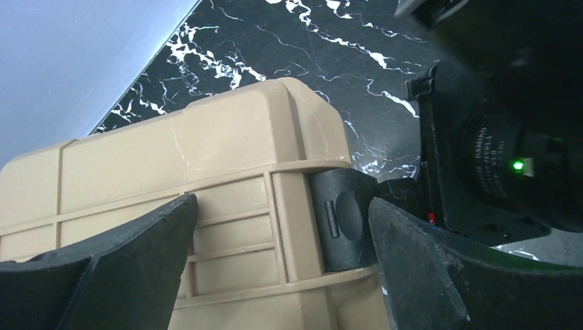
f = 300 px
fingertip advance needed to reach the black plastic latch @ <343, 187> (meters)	0.006
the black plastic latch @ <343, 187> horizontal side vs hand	right
